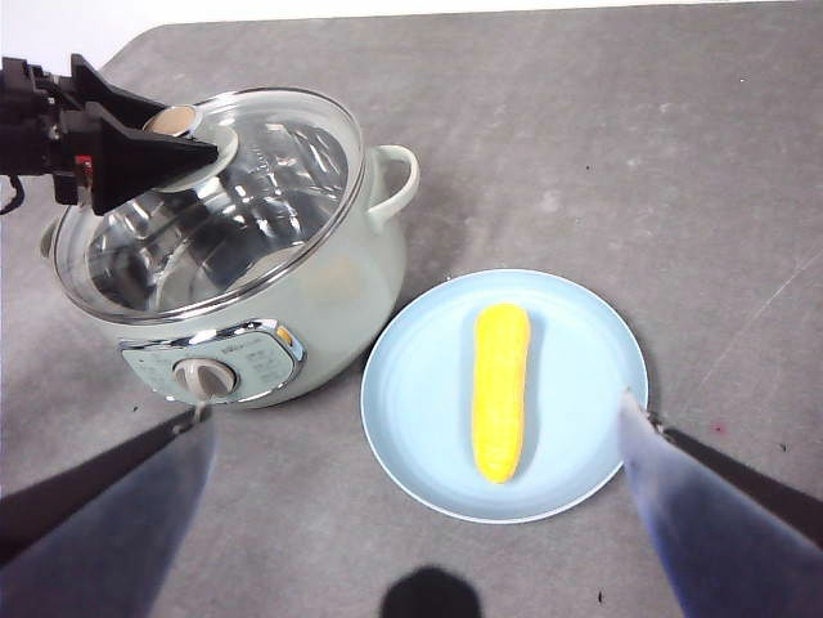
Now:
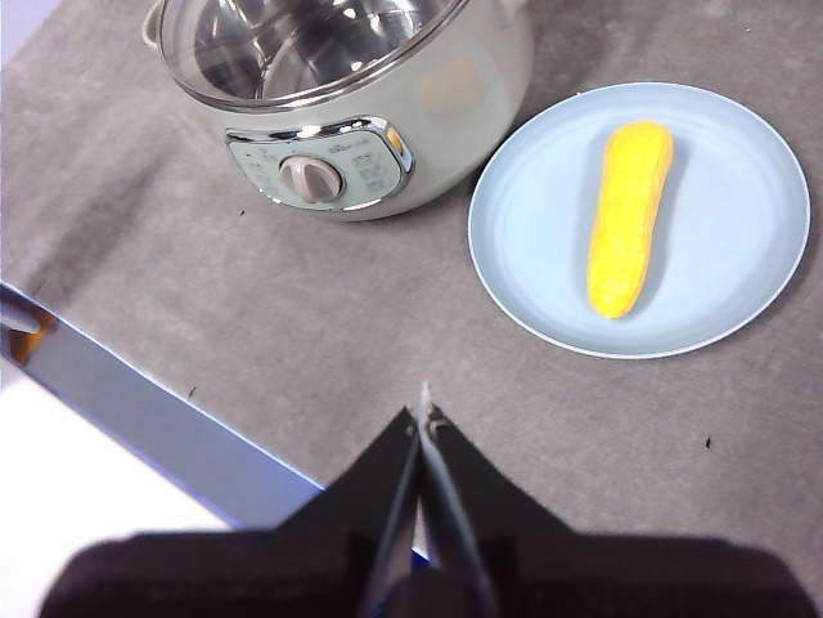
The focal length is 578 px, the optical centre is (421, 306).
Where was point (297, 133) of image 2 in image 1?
[190, 339]
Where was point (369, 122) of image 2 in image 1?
[260, 324]
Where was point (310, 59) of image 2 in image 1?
[203, 261]
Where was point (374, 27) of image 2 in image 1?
[264, 229]
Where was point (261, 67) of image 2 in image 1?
[152, 272]
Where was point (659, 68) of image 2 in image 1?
[511, 255]
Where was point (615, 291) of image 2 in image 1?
[498, 458]
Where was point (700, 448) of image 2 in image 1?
[594, 604]
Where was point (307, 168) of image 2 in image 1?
[201, 368]
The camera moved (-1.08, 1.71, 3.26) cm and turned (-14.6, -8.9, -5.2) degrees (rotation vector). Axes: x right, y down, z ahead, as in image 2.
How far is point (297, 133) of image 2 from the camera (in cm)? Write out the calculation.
Same point in image 1: (190, 339)
Lens distortion: small
Without the rotation = (190, 339) rotated by (14.6, 8.9, 5.2) degrees = (290, 175)
Shift in y = 175 - 133 = 42 px
Pixels from centre = 175 - 306 = -131 px
Depth = (focal length · move down - pixels from centre · move ahead) / shift = (578 · 1.71 - (-131) · 3.26) / 42 = (988.38 - (-427.06)) / 42 = 1415.44 / 42 = 33.7 cm
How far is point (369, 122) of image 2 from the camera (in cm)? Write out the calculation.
Same point in image 1: (260, 324)
Lens distortion: small
Without the rotation = (260, 324) rotated by (14.6, 8.9, 5.2) degrees = (357, 165)
Shift in y = 165 - 122 = 43 px
Pixels from centre = 165 - 306 = -141 px
Depth = (focal length · move down - pixels from centre · move ahead) / shift = (578 · 1.71 - (-141) · 3.26) / 43 = (988.38 - (-459.66)) / 43 = 1448.04 / 43 = 33.7 cm
